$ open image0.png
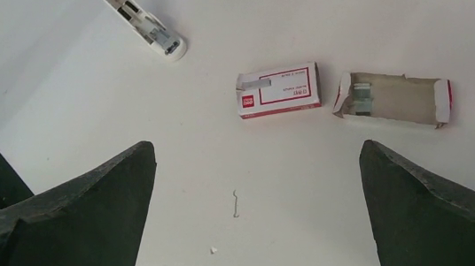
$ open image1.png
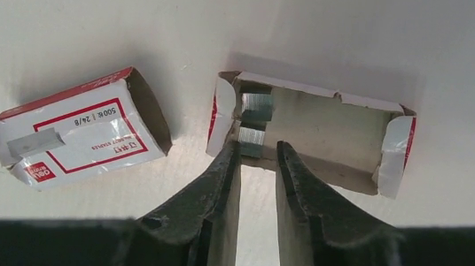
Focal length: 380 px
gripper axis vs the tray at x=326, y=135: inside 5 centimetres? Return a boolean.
true
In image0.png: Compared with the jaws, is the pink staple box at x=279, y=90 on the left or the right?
right
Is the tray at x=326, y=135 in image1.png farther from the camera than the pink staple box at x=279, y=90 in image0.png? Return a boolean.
false
